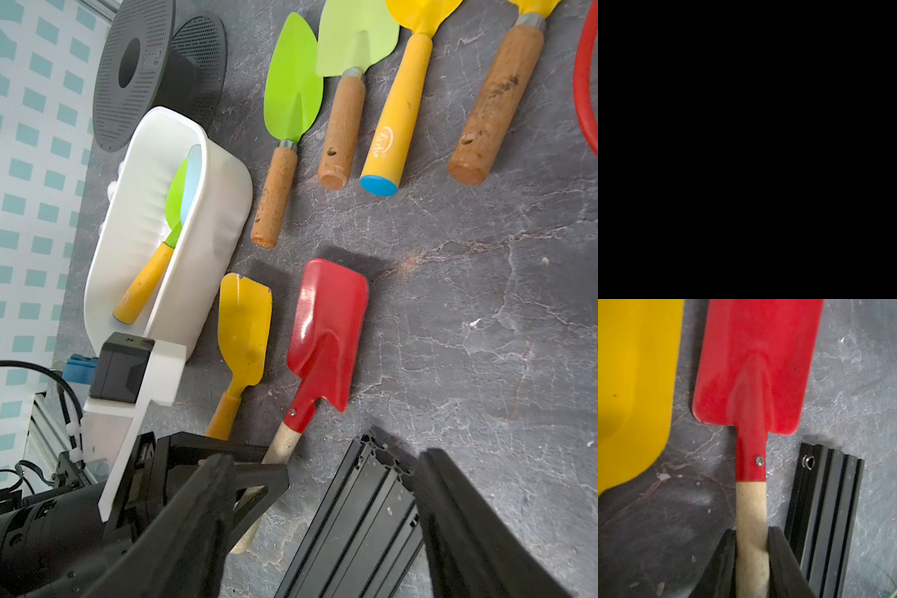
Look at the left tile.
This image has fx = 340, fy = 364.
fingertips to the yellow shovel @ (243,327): 221 mm
